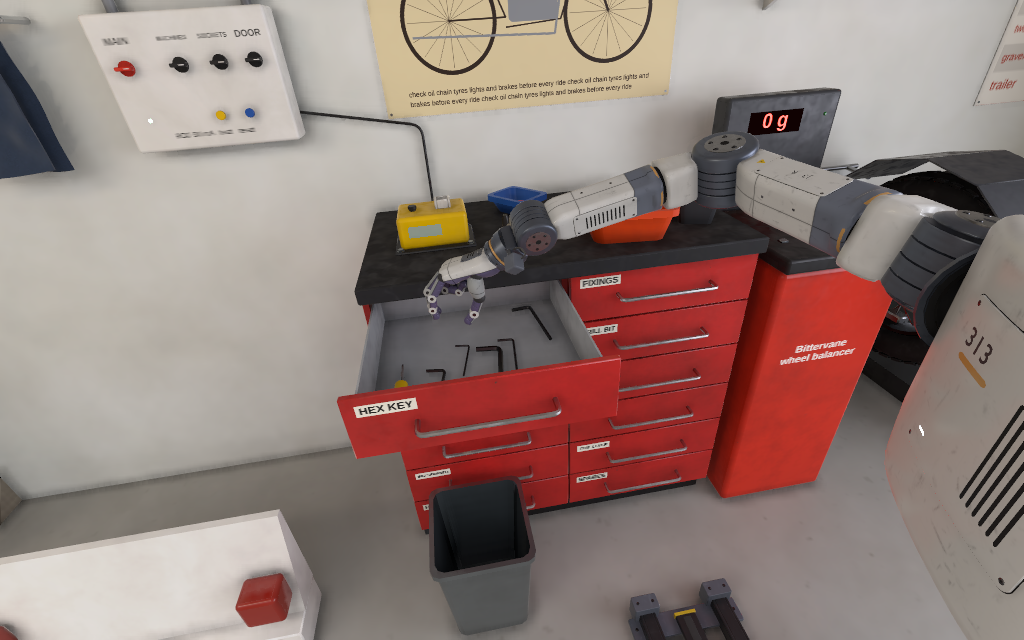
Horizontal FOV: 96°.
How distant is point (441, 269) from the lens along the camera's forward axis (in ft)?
2.639

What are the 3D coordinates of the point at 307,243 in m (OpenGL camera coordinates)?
(-0.644, 0.241, -1.447)

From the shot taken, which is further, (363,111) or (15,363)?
(15,363)

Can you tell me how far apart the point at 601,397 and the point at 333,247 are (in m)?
1.041

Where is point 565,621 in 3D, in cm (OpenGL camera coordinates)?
(14.9, -84.2, -128.3)

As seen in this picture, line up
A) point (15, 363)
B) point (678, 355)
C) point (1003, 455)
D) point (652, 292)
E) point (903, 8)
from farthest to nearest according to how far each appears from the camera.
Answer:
point (15, 363) → point (903, 8) → point (678, 355) → point (652, 292) → point (1003, 455)

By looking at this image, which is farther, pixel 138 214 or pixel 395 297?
pixel 138 214

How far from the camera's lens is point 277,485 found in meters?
1.751

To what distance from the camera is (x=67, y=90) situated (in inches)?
45.45

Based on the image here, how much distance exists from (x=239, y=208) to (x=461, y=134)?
27.31 inches

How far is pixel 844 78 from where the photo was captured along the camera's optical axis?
146.0 cm

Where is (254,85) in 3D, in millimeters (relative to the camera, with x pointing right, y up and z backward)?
(-643, 585, -1147)

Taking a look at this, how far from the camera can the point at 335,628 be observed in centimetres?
130.4

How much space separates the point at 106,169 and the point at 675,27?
162.8cm

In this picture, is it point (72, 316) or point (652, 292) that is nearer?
point (652, 292)

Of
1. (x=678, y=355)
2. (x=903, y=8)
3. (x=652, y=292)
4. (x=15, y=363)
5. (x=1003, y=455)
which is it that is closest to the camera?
(x=1003, y=455)

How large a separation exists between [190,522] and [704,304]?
6.112ft

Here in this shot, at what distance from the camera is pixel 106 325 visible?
1475mm

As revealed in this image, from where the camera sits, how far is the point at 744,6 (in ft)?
4.294

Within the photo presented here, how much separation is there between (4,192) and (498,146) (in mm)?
1354

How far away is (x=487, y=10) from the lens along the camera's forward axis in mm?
1210

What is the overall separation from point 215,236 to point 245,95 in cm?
45.3

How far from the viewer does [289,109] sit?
3.890ft
